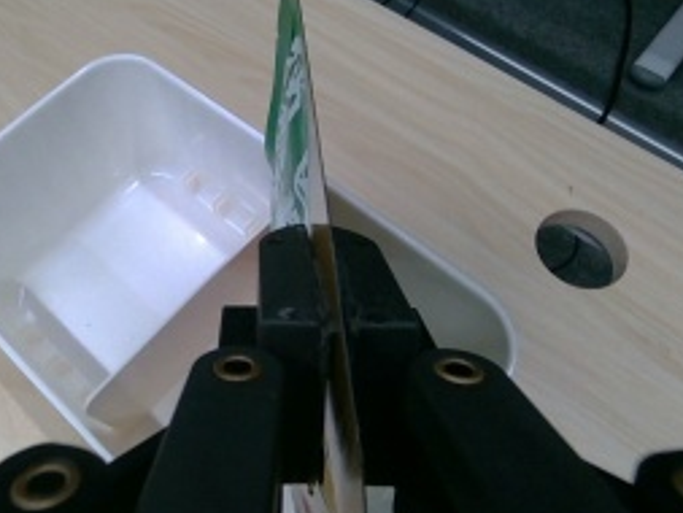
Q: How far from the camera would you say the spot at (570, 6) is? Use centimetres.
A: About 131.5 centimetres
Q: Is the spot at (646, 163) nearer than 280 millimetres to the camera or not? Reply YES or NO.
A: NO
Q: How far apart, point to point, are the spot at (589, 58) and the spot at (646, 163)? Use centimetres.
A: About 99.8 centimetres
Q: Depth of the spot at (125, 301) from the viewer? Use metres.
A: About 0.312 metres
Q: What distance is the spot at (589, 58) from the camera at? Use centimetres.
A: About 125.8 centimetres
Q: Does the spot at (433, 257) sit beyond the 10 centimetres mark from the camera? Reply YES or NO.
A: YES
